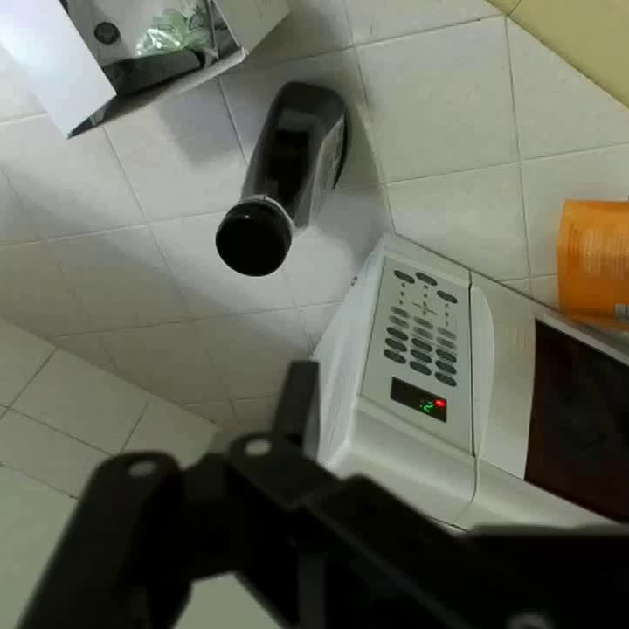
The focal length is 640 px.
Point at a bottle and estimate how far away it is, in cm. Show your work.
Pixel: (297, 153)
Edge pixels: (249, 165), (319, 196)
Size in pixels = √((319 − 249)² + (196 − 165)²) = 77 px
True size ≈ 5.0 cm
Depth = focal length × true size / size in pixels = 640 × 5.0 / 77 = 41.6 cm
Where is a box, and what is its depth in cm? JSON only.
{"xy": [52, 79], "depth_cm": 36.9}
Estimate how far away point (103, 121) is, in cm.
39.6
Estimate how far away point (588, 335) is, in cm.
54.3
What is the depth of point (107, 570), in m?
0.085
